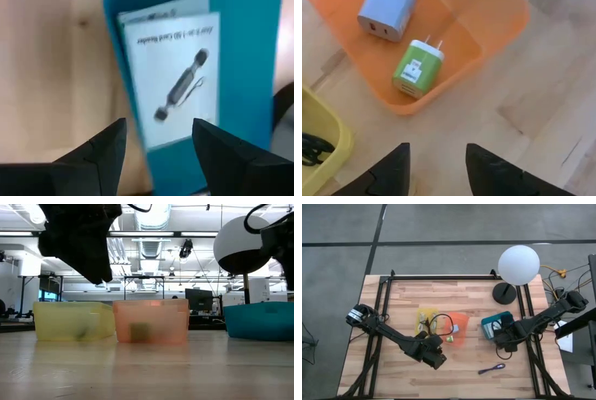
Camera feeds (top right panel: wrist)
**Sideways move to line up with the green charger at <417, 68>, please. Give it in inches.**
Just about 0.5 in to the left.

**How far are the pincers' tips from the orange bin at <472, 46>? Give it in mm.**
Estimated at 147 mm.

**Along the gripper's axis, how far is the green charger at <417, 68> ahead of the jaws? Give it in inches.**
The green charger at <417, 68>: 3.2 in.

